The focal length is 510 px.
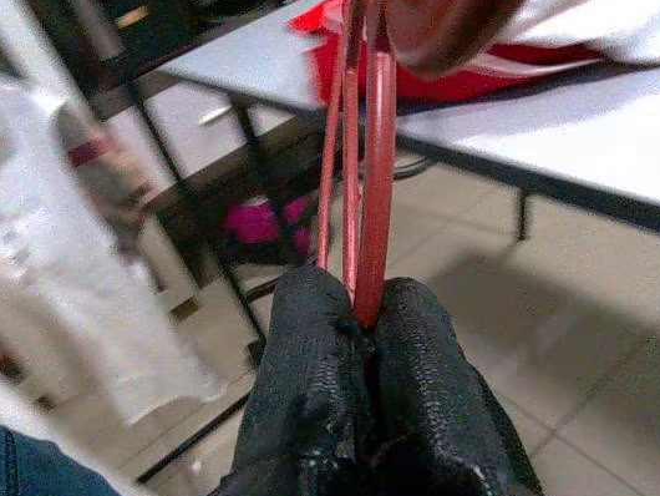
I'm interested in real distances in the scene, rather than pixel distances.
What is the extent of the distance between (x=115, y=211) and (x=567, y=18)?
1.508 ft

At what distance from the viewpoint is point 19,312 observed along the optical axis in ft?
2.125

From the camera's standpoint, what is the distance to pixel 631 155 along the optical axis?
24.0 cm

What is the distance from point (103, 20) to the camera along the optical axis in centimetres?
59.1

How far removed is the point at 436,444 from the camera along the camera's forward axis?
2.21 inches

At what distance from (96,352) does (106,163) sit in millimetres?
314

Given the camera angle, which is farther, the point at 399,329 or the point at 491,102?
the point at 491,102

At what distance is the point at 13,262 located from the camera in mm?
615

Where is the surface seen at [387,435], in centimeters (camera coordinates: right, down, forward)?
(0.7, 2.3, 6.1)

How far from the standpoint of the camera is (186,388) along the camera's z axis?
0.754 m

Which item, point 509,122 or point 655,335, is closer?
point 509,122

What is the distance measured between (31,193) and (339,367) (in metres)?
0.595

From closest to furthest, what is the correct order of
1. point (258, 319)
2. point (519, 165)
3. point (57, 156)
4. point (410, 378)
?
point (410, 378), point (519, 165), point (57, 156), point (258, 319)

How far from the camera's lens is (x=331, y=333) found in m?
0.069

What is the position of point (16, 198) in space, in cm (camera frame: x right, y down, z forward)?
(-35.5, -5.6, 56.2)

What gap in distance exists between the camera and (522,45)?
0.936ft

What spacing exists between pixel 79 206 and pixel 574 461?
32.83 inches

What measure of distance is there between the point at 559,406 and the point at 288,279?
953mm

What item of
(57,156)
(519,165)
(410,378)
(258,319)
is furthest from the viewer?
(258,319)

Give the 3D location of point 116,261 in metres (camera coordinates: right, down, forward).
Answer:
(-0.252, 0.016, 0.591)

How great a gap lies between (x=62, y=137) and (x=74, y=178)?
0.046 m

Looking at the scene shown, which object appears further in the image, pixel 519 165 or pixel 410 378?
pixel 519 165

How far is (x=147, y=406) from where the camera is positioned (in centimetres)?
77.7
